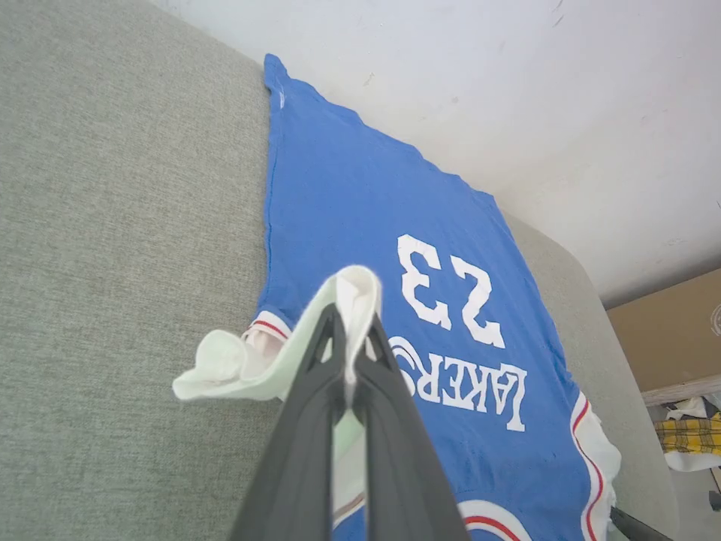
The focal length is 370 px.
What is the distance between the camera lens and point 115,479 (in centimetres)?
14.7

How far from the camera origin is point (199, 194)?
8.80 inches

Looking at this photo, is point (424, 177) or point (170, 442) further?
point (424, 177)

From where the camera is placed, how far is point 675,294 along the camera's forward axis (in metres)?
0.956

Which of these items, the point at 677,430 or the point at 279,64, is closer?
the point at 279,64

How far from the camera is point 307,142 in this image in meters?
0.311

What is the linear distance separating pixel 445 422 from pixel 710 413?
4.545 ft

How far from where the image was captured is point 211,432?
0.572ft

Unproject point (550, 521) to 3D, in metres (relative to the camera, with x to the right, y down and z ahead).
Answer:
(0.151, 0.201, 0.292)

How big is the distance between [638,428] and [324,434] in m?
0.595

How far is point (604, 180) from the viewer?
2.297ft

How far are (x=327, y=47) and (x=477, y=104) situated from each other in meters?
0.237

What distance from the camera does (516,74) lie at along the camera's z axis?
0.508 meters

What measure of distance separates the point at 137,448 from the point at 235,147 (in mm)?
196

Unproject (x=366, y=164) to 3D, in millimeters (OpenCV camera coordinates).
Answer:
(5, -103, 358)

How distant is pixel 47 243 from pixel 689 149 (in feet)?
2.958

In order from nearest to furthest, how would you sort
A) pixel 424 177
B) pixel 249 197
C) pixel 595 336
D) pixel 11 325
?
pixel 11 325, pixel 249 197, pixel 424 177, pixel 595 336

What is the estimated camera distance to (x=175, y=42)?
0.297 metres

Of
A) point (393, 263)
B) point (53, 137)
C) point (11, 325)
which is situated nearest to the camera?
point (11, 325)

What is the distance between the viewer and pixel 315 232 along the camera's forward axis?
0.850ft

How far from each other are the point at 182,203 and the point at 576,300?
55.5cm

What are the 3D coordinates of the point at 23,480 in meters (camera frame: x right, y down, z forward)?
(-0.123, 0.077, 0.131)

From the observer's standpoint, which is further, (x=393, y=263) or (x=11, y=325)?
(x=393, y=263)
